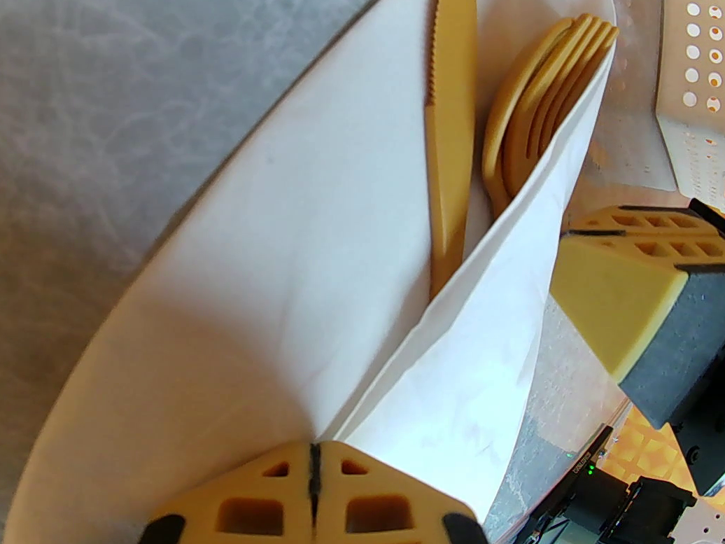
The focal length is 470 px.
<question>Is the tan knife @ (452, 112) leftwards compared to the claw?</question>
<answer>nope</answer>
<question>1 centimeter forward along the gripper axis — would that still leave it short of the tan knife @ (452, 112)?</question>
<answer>yep</answer>
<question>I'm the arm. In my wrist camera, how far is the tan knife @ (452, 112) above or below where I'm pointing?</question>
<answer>up by 6 centimeters</answer>
